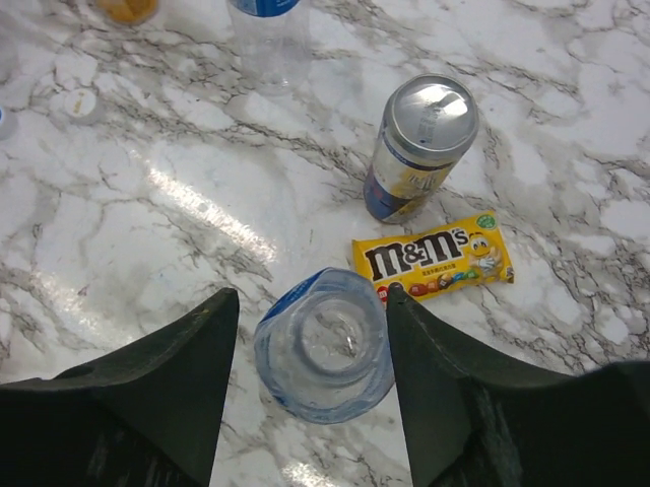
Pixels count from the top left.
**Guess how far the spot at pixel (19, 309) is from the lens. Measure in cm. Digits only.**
31.8

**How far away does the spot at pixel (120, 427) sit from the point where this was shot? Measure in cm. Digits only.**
6.3

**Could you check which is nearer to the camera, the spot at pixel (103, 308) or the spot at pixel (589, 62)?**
spot at pixel (103, 308)

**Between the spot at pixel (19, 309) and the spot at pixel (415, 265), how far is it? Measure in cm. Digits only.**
31.9

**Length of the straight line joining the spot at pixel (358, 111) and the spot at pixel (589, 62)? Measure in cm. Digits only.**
23.2

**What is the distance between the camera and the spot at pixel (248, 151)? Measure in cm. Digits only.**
35.2

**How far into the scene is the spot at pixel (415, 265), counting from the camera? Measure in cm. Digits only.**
30.8

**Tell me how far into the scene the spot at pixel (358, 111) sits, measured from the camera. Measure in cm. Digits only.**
36.3

